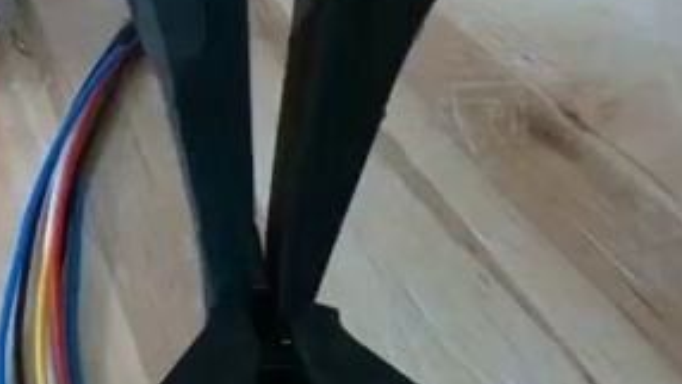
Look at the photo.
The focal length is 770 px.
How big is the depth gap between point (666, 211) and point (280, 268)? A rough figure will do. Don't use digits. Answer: Ninety millimetres
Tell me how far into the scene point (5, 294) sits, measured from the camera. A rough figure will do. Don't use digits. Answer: One hundred ninety-one millimetres
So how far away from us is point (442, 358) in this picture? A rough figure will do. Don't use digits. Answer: One hundred seventy-four millimetres
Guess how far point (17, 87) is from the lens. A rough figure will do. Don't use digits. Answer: Two hundred fifty-four millimetres
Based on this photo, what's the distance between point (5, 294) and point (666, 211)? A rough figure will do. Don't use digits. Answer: One hundred sixty-six millimetres
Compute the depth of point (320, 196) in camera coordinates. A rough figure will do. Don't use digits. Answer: One hundred eleven millimetres
